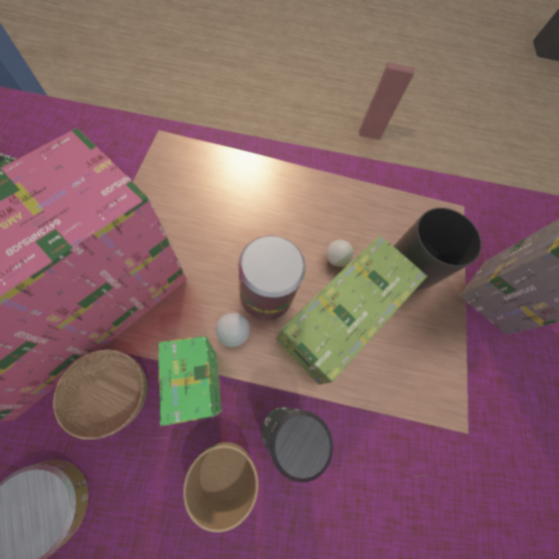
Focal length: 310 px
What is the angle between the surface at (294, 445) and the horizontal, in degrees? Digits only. 0
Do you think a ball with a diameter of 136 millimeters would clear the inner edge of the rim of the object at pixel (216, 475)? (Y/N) N.
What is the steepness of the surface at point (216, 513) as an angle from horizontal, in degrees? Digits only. 85
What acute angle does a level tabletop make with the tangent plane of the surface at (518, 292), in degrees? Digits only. 90
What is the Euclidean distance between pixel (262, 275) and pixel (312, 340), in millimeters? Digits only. 97
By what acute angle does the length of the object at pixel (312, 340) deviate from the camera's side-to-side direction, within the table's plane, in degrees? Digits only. 44
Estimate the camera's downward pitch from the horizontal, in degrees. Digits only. 68
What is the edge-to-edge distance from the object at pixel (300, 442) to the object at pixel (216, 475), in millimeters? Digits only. 18
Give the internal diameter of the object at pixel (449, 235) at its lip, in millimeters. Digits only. 83
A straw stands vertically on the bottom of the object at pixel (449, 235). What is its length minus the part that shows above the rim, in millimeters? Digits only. 79
